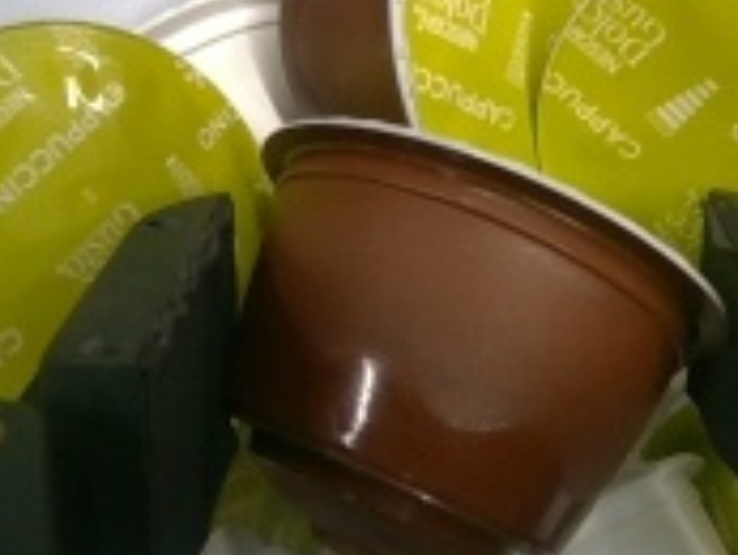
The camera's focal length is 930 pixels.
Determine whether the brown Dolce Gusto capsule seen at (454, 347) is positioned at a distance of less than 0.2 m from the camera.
yes
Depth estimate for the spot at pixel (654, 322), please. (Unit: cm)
8.0 cm
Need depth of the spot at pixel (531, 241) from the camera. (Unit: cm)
7.5 cm
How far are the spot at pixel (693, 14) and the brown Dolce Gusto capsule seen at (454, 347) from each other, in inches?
1.7 in
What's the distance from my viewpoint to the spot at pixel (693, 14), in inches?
3.6 in
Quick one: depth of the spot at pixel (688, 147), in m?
0.095 m
